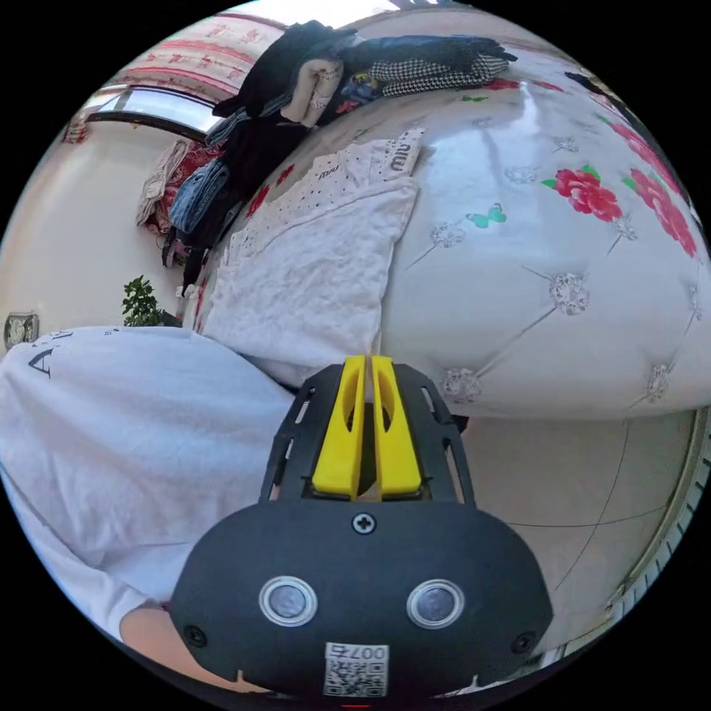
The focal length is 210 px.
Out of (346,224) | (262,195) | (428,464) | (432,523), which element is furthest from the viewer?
(262,195)

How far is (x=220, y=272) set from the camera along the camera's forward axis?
569 millimetres

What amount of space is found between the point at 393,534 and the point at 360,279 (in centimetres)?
23.7

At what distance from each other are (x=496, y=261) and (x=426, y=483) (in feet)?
0.594

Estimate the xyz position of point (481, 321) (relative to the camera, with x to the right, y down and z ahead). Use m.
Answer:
(0.102, -0.035, 0.154)

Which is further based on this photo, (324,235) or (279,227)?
(279,227)

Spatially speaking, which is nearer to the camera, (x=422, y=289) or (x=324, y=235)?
(x=422, y=289)

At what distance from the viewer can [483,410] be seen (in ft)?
0.548

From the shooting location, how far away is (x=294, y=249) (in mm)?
325

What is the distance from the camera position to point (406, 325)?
0.651 feet

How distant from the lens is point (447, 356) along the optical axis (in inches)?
6.91

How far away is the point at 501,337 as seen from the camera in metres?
0.144

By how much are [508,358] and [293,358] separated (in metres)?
0.248

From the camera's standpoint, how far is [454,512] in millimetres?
45

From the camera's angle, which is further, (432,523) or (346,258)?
(346,258)

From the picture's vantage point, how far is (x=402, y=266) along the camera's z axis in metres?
0.204

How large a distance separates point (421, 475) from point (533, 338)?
0.469 feet

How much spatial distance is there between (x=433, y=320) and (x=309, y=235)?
26.4 centimetres

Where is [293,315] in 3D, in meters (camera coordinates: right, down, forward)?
(-0.094, -0.070, 0.294)

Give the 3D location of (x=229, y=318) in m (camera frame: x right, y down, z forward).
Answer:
(-0.307, -0.109, 0.440)

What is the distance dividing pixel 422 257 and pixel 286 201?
1.405 ft

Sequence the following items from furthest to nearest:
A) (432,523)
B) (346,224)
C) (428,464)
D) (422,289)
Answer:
(346,224)
(422,289)
(428,464)
(432,523)

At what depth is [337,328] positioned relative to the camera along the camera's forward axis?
0.244 m
